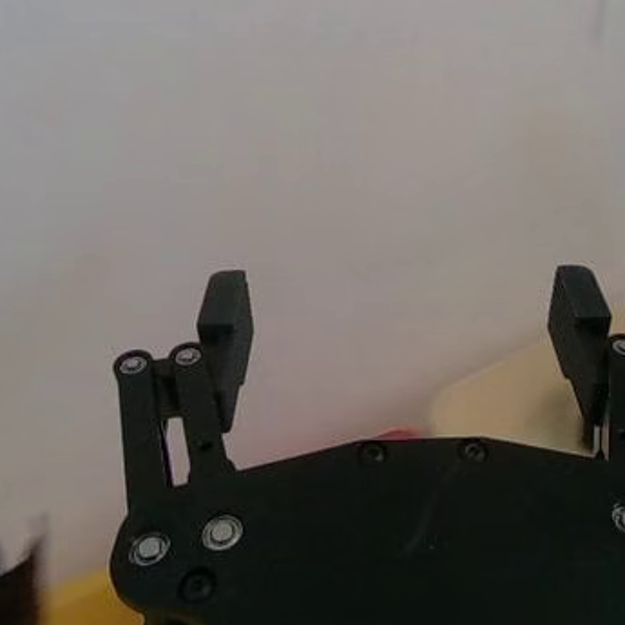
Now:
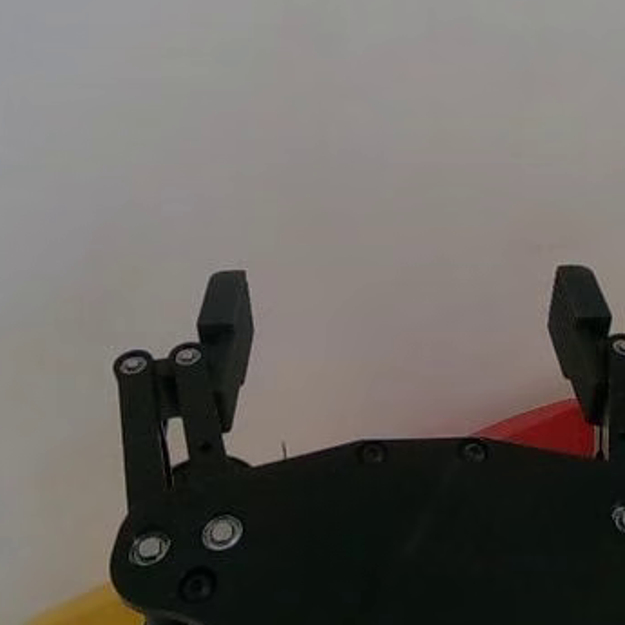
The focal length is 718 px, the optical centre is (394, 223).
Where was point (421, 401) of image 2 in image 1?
[247, 439]
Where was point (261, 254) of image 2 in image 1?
[53, 286]
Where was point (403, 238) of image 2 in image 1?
[222, 264]
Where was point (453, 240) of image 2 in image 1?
[280, 264]
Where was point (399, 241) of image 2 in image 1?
[218, 268]
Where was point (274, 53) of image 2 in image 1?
[64, 57]
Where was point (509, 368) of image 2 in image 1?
[345, 398]
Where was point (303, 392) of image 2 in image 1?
[108, 439]
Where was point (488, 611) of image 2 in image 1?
on the gripper
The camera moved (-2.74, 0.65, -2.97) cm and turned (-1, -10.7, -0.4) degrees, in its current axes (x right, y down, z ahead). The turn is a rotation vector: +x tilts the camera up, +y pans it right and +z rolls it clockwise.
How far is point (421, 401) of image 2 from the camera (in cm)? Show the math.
Same point in image 1: (247, 439)
Lens distortion: small
Without the rotation = (247, 439) rotated by (1, 10.7, 0.4) degrees = (382, 421)
Shift in x = 382 - 421 = -39 px
Pixels from centre = 382 - 394 = -12 px
Depth = (focal length * move right - pixels from centre * move ahead) / shift = (718 * (-2.74) - (-12) * (-2.97)) / (-39) = (-1967.32 - 35.64) / (-39) = -2002.96 / (-39) = 51.4 cm
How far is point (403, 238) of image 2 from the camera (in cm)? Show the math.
Same point in image 1: (222, 264)
Lens distortion: small
Without the rotation = (222, 264) rotated by (1, 10.7, 0.4) degrees = (359, 250)
Shift in x = 359 - 403 = -44 px
Pixels from centre = 359 - 394 = -35 px
Depth = (focal length * move right - pixels from centre * move ahead) / shift = (718 * (-2.74) - (-35) * (-2.97)) / (-44) = (-1967.32 - 103.95) / (-44) = -2071.27 / (-44) = 47.1 cm
